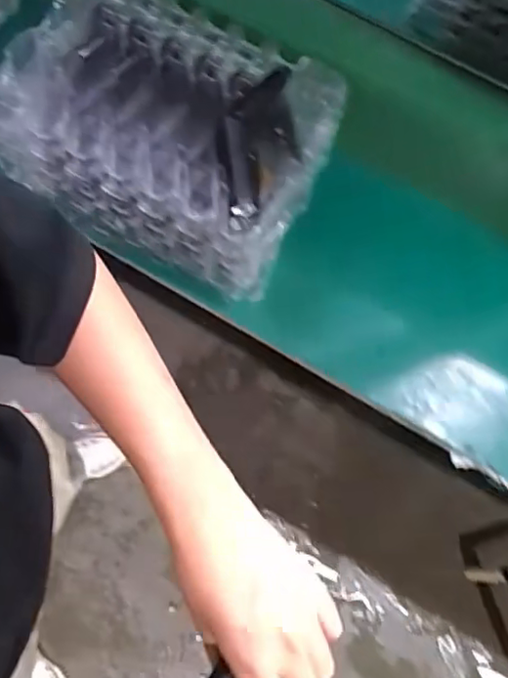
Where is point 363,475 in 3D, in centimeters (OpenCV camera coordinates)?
(27.5, 33.9, 153.4)

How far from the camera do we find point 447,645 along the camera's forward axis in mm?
1388

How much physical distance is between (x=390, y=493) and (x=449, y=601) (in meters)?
0.281

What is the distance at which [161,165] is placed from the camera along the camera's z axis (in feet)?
2.273

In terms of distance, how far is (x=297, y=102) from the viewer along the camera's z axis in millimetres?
700

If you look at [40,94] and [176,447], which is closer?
[176,447]

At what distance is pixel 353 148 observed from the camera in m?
1.083

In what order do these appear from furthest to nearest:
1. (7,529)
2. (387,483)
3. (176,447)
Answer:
(387,483), (7,529), (176,447)

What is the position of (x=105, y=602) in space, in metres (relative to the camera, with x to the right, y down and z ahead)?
(-0.314, 0.549, 1.271)

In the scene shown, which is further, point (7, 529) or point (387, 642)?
point (387, 642)

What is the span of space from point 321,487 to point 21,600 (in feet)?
3.867

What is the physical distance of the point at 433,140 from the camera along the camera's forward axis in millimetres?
1079

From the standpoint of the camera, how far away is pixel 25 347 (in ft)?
1.219

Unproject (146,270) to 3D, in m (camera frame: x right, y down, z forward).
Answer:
(-0.149, -0.096, 0.803)

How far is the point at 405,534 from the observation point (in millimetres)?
1539

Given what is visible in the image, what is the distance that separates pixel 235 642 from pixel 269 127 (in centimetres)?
54.6

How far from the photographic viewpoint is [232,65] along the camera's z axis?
757 millimetres

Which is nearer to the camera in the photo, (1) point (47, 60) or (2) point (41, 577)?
(2) point (41, 577)

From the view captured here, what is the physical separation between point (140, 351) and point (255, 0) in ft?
3.216

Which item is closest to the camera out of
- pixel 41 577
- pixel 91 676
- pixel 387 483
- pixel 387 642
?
pixel 41 577

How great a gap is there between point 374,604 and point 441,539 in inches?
9.43

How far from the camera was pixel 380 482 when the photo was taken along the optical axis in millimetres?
1526

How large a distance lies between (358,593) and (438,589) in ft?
0.868
